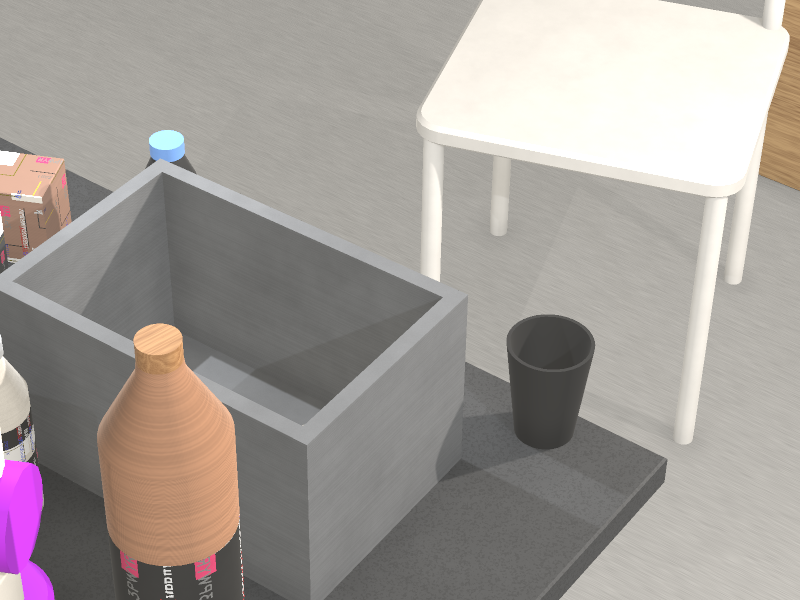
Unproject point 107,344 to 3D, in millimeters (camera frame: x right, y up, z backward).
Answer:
(-211, -32, -1422)

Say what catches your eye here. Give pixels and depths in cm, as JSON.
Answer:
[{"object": "cup", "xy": [547, 390], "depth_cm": 153.7}]

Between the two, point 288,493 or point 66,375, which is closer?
point 288,493

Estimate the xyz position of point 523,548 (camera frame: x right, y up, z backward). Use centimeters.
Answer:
(9.4, -19.0, -150.4)

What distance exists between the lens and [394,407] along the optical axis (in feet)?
4.72

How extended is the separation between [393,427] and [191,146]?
1.95 metres

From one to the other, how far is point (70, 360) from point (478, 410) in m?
0.35

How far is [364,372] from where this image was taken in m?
1.40

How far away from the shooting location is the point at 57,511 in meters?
1.53

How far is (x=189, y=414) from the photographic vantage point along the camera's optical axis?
122.5 centimetres

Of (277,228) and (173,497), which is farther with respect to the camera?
(277,228)

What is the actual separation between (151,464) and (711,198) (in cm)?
141.9

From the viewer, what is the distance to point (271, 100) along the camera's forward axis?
3.44 metres

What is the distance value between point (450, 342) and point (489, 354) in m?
1.45

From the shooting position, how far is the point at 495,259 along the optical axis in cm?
310.3

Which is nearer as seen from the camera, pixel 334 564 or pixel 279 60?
pixel 334 564

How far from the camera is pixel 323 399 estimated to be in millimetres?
1622

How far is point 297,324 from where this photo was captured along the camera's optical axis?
1.59m
